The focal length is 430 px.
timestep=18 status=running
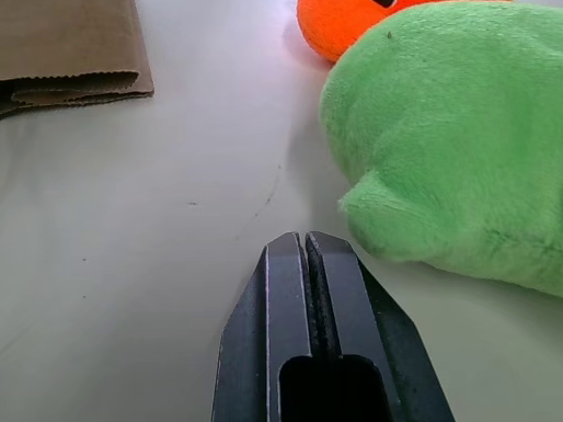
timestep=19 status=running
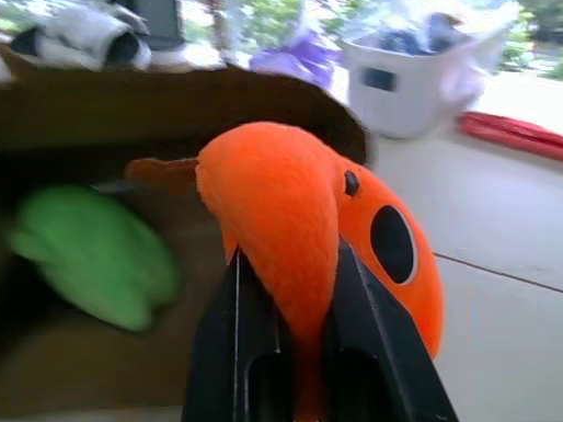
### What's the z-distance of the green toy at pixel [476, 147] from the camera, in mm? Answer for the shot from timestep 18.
Close to 94 mm.

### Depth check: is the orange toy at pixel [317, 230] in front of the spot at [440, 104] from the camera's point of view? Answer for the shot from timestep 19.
Yep

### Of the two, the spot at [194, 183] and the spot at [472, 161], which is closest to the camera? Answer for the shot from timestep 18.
the spot at [472, 161]

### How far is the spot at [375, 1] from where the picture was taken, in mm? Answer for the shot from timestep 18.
Roughly 164 mm from the viewpoint.

